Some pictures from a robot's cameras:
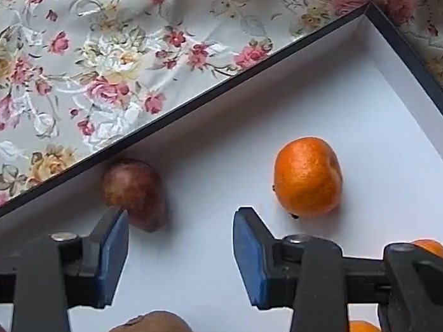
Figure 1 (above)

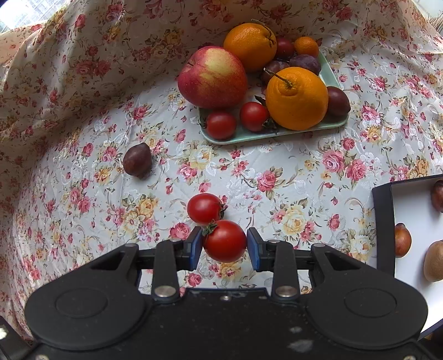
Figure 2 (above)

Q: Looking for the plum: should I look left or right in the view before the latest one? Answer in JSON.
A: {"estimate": "left"}
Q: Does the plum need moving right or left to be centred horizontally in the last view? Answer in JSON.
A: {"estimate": "left"}
